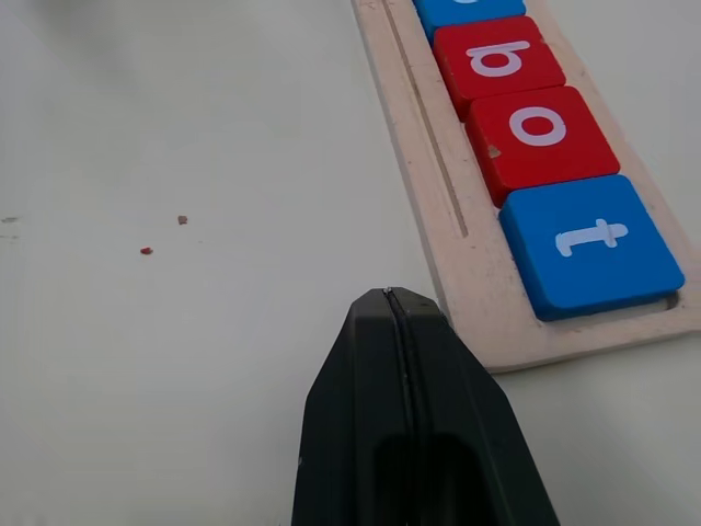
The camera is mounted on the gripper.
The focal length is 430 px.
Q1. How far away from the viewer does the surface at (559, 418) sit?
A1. 0.099 m

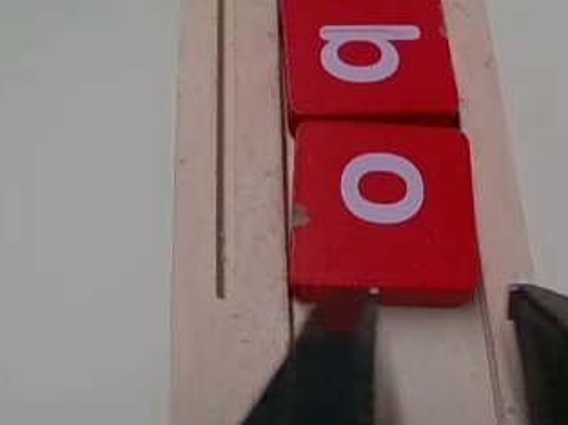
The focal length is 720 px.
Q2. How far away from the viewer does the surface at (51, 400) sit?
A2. 0.123 m

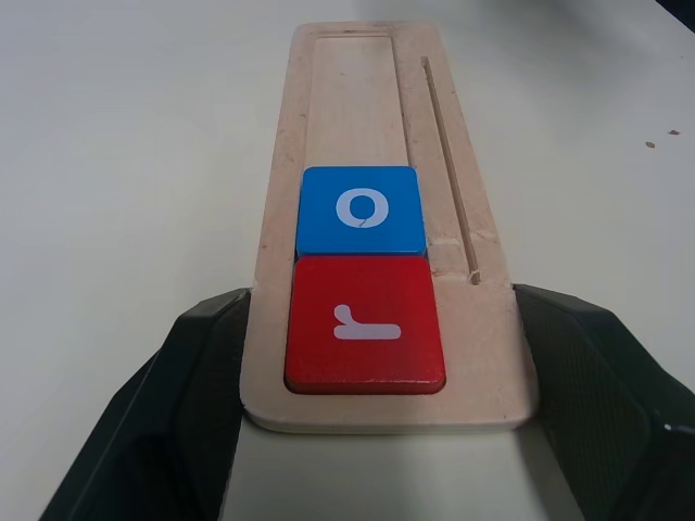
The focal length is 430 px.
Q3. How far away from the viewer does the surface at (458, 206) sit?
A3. 0.119 m

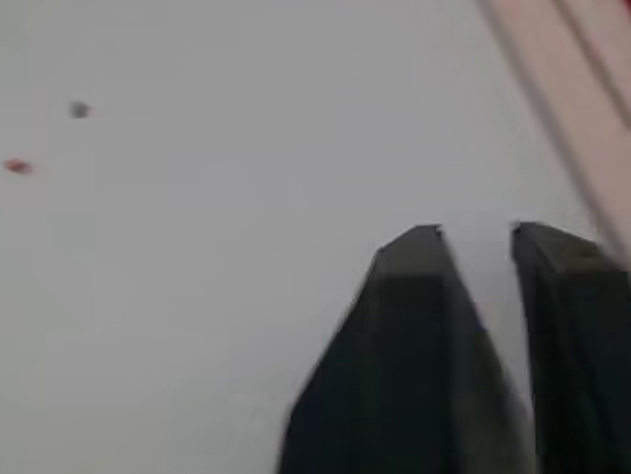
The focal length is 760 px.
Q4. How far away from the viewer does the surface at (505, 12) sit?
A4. 0.119 m

